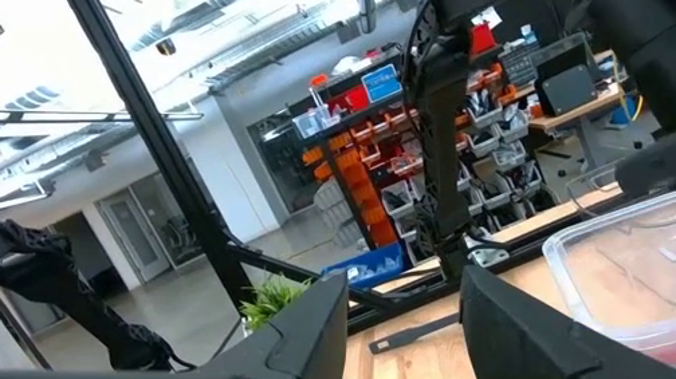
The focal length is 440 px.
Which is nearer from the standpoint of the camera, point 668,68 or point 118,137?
point 668,68

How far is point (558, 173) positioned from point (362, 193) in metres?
1.772

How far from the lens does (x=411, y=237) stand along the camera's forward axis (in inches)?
96.37

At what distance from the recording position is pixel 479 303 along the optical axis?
0.088 meters

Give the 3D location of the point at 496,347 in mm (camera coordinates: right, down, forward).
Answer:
(31, 30, 80)

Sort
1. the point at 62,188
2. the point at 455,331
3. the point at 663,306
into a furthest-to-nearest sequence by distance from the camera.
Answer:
1. the point at 62,188
2. the point at 455,331
3. the point at 663,306

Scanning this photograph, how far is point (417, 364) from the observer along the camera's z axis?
1.869 feet

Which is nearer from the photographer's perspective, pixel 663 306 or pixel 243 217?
pixel 663 306

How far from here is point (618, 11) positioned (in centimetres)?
28.2

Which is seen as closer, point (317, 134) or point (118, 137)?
point (317, 134)

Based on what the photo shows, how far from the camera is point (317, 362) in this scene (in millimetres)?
67

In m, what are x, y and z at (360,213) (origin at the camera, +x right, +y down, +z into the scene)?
(0.143, 0.157, 2.749)

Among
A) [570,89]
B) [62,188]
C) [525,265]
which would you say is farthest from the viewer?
[62,188]

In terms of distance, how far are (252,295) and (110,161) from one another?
17.302ft

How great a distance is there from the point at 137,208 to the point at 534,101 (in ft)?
15.352

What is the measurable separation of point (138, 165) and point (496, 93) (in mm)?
4471

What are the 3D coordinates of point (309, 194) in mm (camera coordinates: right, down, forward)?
(-356, 75, 5498)

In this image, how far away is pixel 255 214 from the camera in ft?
18.146

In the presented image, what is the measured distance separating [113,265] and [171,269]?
25.28 inches

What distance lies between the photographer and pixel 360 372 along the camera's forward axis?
0.619 m

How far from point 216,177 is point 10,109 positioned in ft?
6.947

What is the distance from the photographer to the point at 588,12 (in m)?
0.303

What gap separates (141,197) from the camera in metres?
5.339
